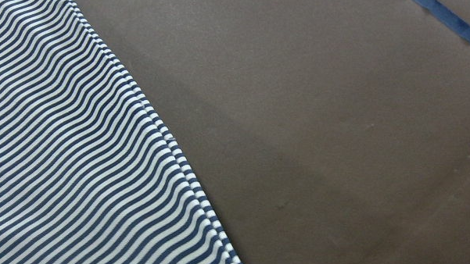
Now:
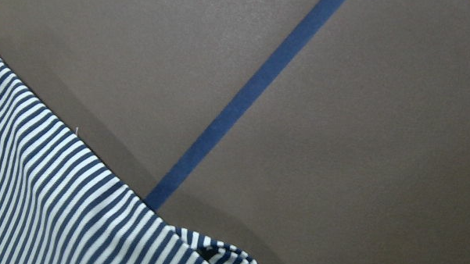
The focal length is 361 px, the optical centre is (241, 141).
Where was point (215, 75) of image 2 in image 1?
out of view
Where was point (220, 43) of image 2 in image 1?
out of view
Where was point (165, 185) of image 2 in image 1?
out of view
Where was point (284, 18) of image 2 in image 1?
out of view
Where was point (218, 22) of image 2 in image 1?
out of view
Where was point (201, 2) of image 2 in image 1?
out of view
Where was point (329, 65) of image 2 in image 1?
out of view
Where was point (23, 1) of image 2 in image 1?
out of view
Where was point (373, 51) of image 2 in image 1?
out of view
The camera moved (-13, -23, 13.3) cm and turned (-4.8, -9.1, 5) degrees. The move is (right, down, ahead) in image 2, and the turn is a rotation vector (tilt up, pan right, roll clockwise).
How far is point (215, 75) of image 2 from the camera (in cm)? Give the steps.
Match in image 1: out of view, so can't triangulate
Depth ≈ 19.4 cm
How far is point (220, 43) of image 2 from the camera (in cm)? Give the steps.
Match in image 1: out of view, so can't triangulate
Depth ≈ 19.6 cm
